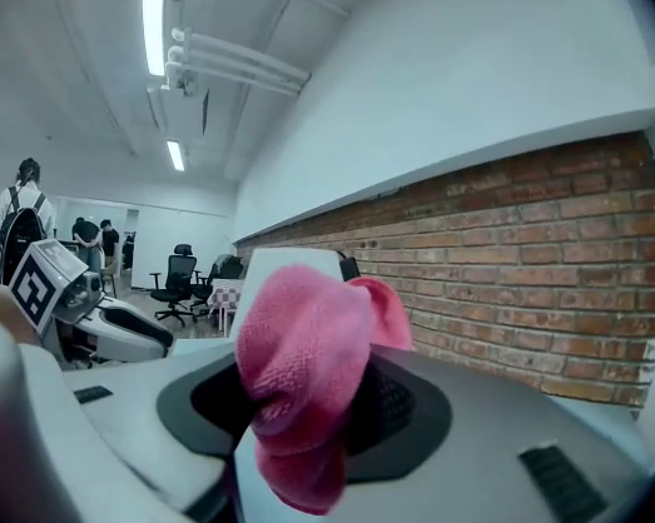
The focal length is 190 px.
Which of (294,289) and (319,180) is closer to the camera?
(294,289)

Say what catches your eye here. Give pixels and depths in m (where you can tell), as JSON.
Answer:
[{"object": "lamp", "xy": [284, 257]}, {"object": "cloth", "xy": [299, 388], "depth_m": 0.066}]

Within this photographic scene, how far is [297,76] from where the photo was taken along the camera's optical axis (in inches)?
46.47

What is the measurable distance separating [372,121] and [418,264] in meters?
0.646

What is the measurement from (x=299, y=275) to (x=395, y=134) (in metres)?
0.780

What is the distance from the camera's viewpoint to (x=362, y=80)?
2.409ft

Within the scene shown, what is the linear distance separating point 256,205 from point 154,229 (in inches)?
115.71

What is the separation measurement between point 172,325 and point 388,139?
3.114 metres

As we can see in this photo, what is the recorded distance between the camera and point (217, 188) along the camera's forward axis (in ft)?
12.488

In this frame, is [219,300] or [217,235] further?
[217,235]

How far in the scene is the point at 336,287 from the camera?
0.089 meters

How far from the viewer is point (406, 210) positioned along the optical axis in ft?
2.454

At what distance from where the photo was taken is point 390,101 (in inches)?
24.38

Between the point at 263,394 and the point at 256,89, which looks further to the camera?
the point at 256,89

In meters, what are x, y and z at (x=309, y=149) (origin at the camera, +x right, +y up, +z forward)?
(-0.110, 0.775, 1.167)

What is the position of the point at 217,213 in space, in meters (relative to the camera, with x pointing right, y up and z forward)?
(-2.568, 1.102, 3.862)

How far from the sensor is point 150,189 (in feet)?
9.675

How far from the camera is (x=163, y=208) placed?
3171mm
